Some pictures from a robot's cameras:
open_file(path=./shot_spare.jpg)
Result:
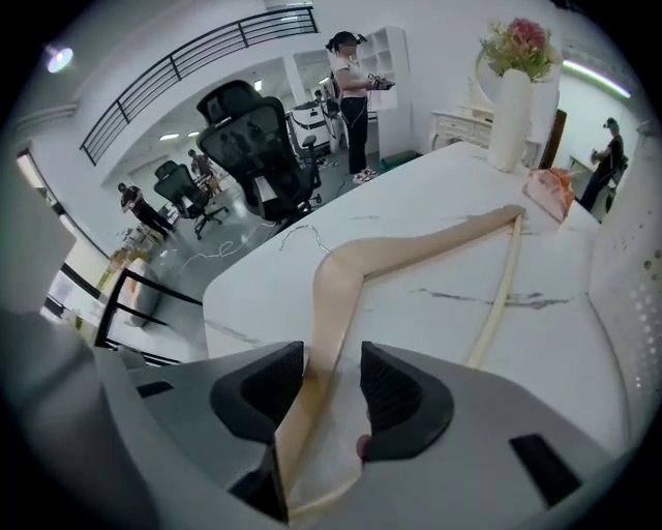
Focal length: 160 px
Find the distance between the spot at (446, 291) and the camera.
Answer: 111 mm
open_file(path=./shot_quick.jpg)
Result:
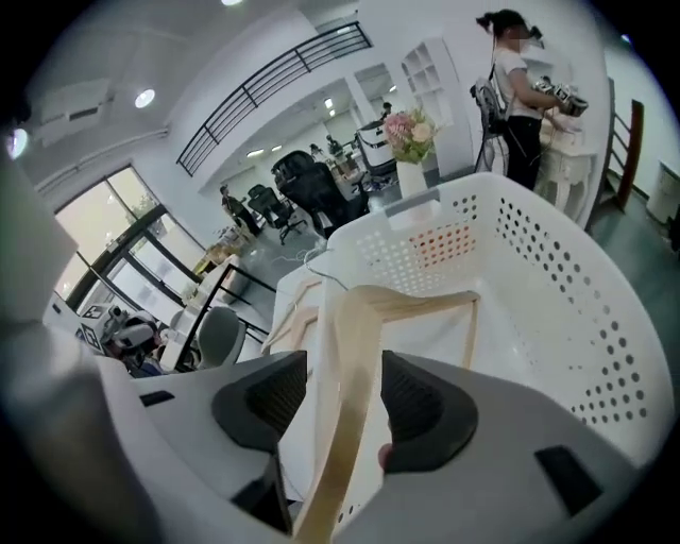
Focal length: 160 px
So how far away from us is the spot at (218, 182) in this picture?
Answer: 3899 mm
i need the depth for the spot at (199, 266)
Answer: 3648 mm
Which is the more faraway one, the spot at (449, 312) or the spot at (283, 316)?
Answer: The spot at (283, 316)
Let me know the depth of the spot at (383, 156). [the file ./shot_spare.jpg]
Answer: 1868 mm
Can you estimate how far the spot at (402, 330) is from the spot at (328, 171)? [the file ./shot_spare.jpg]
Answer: 2541 mm
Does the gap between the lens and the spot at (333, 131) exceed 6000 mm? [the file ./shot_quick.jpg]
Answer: No
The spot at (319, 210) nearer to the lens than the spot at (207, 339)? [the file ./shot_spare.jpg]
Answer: No
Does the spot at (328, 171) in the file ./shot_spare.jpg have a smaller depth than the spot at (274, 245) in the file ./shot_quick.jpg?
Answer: Yes
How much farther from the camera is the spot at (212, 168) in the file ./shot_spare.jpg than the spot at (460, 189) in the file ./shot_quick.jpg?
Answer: 2440 mm
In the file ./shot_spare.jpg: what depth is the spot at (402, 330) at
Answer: 105 mm
